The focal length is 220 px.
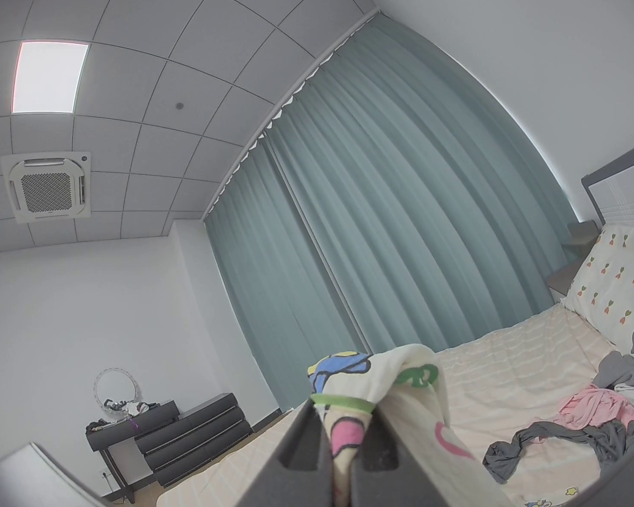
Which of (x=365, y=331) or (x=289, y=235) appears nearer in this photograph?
(x=365, y=331)

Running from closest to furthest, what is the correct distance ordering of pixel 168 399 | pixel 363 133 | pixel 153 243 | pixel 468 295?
pixel 468 295, pixel 363 133, pixel 168 399, pixel 153 243

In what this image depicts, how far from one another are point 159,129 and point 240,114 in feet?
2.586

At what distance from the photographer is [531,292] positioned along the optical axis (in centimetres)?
96.6

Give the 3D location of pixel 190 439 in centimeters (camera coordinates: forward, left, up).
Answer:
(161.3, 130.8, -181.5)

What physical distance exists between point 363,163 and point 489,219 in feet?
3.165

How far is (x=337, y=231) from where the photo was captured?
177.6cm

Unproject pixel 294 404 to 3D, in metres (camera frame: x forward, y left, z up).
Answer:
(2.232, 0.287, -1.728)

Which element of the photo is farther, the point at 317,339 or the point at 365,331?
the point at 317,339

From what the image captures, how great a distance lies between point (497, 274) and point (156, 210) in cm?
355.9

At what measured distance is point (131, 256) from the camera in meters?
2.526

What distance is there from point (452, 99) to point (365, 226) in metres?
1.099

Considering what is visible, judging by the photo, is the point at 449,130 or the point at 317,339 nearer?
the point at 449,130

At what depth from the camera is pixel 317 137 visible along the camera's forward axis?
1850 mm

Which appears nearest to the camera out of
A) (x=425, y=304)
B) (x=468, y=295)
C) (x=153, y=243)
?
(x=468, y=295)

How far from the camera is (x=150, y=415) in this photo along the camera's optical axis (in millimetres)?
1518

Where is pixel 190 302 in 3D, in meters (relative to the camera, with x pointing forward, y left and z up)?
(2.629, 1.642, -0.608)

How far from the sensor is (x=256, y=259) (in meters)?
2.436

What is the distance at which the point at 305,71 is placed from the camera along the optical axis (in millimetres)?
1820

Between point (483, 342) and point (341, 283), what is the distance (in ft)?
3.637

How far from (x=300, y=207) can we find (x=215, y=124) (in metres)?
1.233

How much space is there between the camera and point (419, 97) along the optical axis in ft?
4.253

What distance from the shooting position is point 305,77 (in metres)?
1.861
